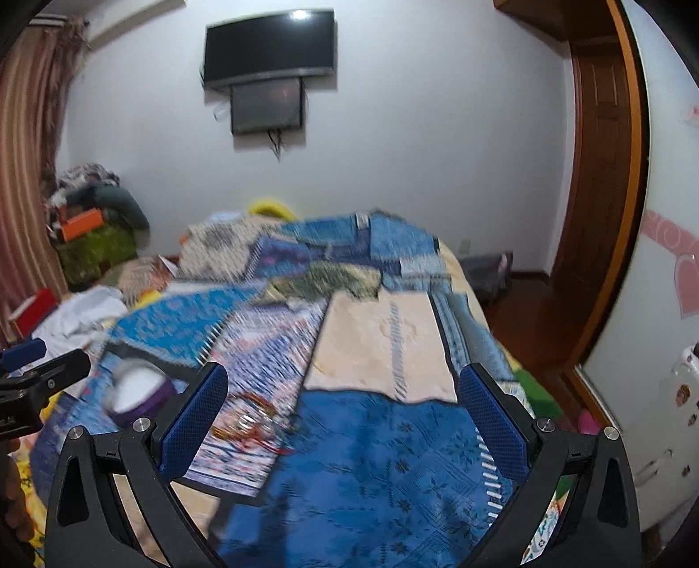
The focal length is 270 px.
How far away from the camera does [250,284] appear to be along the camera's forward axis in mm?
574

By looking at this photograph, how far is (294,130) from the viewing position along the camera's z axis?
1.307 meters

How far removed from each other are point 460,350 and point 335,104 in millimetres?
1418

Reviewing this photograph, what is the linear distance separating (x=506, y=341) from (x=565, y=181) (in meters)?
1.335

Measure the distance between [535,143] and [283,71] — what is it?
5.362 ft

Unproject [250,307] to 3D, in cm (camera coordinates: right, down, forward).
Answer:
(-16.5, 3.9, 43.8)

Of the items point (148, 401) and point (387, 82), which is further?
point (387, 82)

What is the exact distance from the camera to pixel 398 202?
1.553 metres

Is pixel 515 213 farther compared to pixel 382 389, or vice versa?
pixel 515 213

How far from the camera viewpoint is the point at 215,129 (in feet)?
4.084

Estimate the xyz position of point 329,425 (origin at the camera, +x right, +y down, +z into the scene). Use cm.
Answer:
(-1.6, 11.9, 21.0)

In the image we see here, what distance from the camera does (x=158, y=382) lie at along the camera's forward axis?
0.256 m

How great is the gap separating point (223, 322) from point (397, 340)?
265 mm

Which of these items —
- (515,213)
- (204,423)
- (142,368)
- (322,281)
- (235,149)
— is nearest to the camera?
(204,423)

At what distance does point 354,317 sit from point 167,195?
1.625m

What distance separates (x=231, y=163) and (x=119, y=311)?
3.398 feet

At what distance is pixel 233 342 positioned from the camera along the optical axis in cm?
36.7

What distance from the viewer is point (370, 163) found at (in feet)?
4.689

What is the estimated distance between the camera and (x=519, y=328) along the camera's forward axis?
1377mm

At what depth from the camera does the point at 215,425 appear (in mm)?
205

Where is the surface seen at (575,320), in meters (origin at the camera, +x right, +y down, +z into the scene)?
(1.522, 0.234, 1.366)

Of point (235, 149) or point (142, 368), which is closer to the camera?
point (142, 368)

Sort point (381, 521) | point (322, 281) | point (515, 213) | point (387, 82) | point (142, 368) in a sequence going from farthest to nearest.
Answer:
point (515, 213) > point (387, 82) > point (322, 281) > point (142, 368) > point (381, 521)
